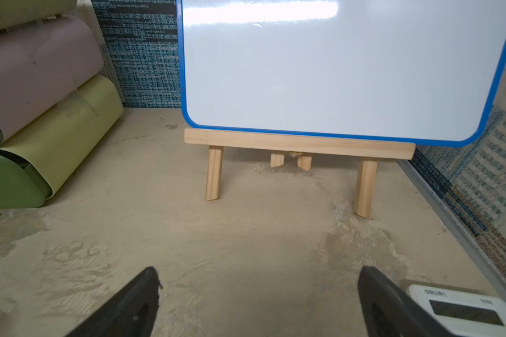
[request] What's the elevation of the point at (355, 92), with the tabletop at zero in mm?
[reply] approximately 126 millimetres
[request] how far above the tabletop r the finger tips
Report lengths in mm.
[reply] approximately 103 millimetres
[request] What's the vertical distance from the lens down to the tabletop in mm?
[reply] approximately 203 millimetres
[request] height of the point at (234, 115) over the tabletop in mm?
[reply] approximately 100 millimetres
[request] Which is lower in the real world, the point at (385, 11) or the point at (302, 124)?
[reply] the point at (302, 124)
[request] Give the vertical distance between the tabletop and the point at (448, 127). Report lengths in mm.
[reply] approximately 103 millimetres
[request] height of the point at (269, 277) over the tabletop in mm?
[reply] approximately 0 millimetres
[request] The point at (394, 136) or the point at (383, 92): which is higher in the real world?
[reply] the point at (383, 92)
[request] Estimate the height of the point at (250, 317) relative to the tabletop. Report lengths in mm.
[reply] approximately 0 millimetres
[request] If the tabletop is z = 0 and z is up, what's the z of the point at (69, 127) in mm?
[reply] approximately 53 millimetres
